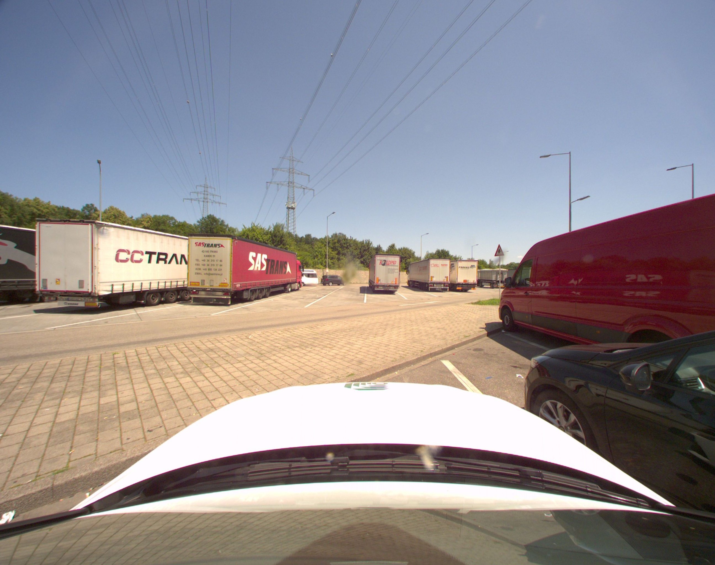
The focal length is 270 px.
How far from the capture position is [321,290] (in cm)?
3118

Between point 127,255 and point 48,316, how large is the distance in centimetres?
364

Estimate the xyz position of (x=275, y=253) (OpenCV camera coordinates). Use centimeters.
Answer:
(-716, -220, 2214)

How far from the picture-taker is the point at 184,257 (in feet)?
55.4

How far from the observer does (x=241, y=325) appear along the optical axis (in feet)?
29.4

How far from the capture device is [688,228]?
331 centimetres

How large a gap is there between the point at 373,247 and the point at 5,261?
55070 mm

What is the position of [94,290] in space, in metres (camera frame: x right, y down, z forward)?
(-11.49, 0.42, 11.46)

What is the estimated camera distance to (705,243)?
313 cm

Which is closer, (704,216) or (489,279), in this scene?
(704,216)

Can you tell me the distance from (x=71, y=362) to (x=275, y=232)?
1663 inches

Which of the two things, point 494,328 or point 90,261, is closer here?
point 494,328

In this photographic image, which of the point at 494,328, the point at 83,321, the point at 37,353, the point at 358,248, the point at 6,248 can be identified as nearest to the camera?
the point at 37,353

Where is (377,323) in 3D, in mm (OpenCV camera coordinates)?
(472, 1348, 8576)

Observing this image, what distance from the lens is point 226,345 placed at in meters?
5.68

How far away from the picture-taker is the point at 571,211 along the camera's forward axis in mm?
22688

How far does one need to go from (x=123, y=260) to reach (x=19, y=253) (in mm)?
6432

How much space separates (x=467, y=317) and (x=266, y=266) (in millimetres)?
15234

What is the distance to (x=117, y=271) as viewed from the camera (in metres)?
12.4

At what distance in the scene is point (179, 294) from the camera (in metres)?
16.8

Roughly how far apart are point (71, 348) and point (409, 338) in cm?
770

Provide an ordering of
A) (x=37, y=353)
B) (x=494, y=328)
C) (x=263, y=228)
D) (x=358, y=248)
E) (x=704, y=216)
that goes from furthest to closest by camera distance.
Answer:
1. (x=358, y=248)
2. (x=263, y=228)
3. (x=494, y=328)
4. (x=37, y=353)
5. (x=704, y=216)

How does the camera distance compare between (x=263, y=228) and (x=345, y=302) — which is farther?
(x=263, y=228)
